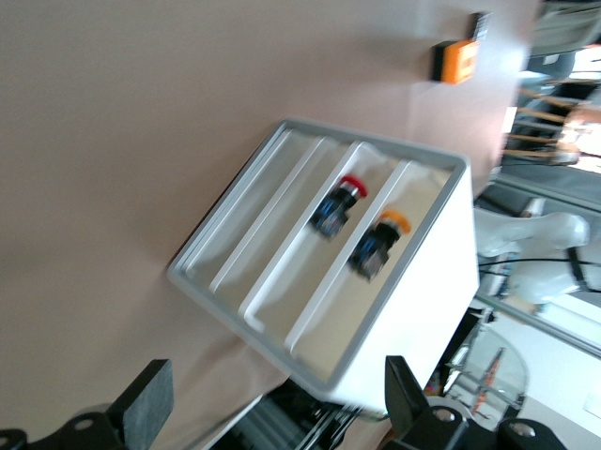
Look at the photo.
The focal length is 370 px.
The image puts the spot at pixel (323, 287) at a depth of 38 centimeters.
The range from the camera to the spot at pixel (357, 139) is 46 centimeters.
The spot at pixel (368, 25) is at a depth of 62 centimeters.
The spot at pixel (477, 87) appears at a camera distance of 107 centimeters.
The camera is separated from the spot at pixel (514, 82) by 129 centimeters.
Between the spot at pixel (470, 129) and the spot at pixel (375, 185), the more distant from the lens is the spot at pixel (470, 129).
